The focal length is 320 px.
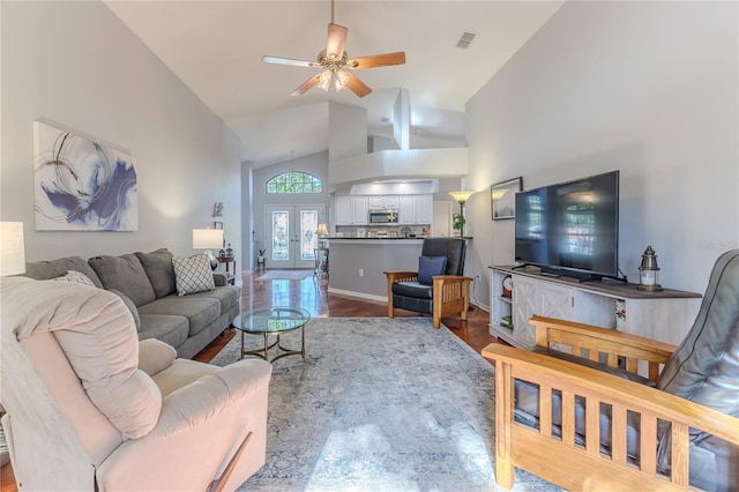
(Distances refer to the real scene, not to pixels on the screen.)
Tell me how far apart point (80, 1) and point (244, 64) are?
5.56 ft

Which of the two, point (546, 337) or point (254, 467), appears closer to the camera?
point (254, 467)

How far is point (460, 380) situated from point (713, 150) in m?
2.08

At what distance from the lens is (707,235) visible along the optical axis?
1.84 meters

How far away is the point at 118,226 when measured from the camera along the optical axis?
3.07 meters

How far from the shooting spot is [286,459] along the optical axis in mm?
1538

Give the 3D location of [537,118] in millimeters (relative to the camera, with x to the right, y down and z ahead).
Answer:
(1789, -1359, 3379)

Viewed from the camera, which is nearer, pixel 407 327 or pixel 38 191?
pixel 38 191

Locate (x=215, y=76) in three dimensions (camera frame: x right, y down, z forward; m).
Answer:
(-2.08, -2.28, 4.29)

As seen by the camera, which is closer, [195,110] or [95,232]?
[95,232]

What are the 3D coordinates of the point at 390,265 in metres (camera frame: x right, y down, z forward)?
(0.36, 0.32, 5.31)

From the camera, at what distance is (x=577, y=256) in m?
2.45

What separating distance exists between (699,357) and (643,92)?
2.05m

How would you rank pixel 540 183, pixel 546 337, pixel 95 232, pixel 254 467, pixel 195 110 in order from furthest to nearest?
pixel 195 110, pixel 540 183, pixel 95 232, pixel 546 337, pixel 254 467

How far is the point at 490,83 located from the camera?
4.38 metres

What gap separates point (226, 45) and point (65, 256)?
8.98 feet

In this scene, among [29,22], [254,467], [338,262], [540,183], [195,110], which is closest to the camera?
[254,467]

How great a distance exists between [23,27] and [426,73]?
158 inches

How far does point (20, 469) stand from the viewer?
3.59 feet

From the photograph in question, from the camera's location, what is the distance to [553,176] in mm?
3164

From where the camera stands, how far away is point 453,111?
5715 millimetres

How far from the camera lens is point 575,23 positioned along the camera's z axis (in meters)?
2.82

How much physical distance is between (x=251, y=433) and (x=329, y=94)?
569 centimetres
